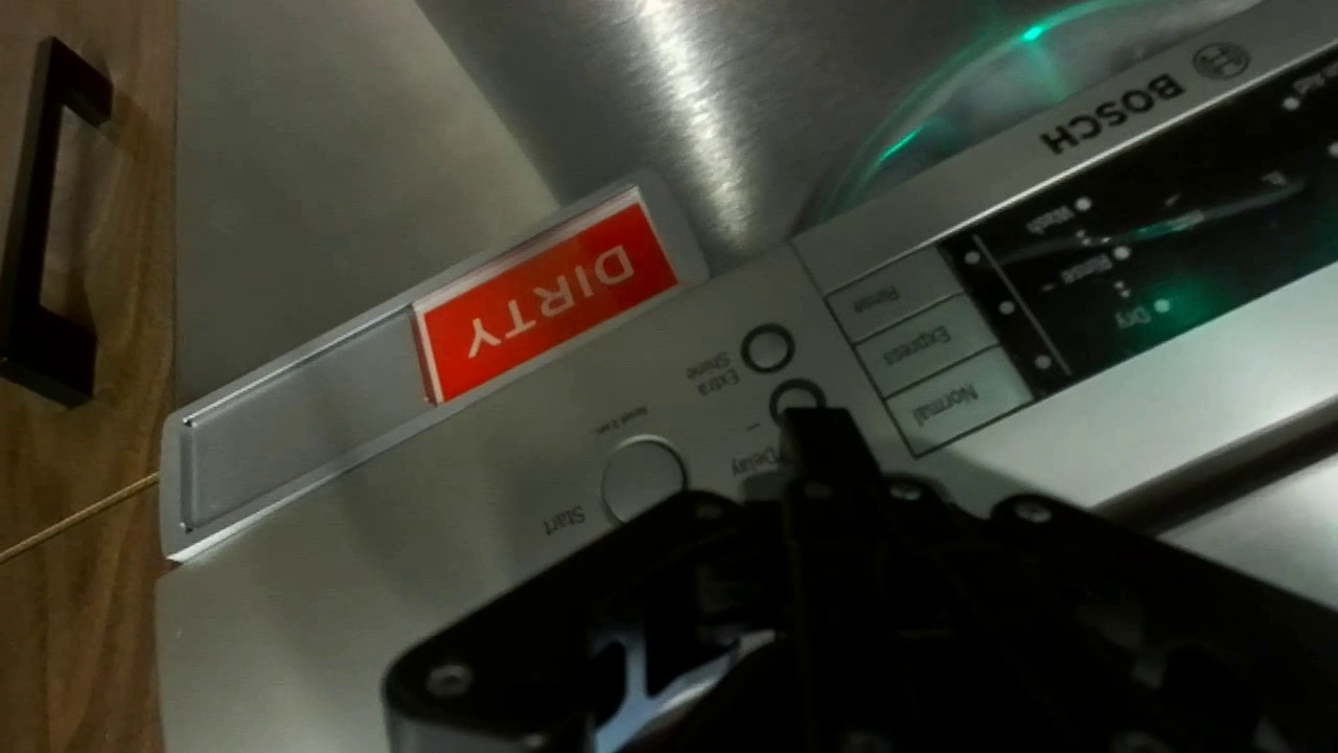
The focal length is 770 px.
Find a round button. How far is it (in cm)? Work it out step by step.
Location: (643, 469)
Edge pixels: (603, 496), (676, 455)
Apparent span = √((676 − 603)² + (496 − 455)²) = 84 px
Physical span ≈ 2.0 cm
Distance from the camera = focal length × physical span / apparent span = 770 × 2.0 / 84 = 18.3 cm
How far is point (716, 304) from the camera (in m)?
0.196
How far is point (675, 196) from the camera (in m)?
0.231
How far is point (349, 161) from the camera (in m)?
0.289
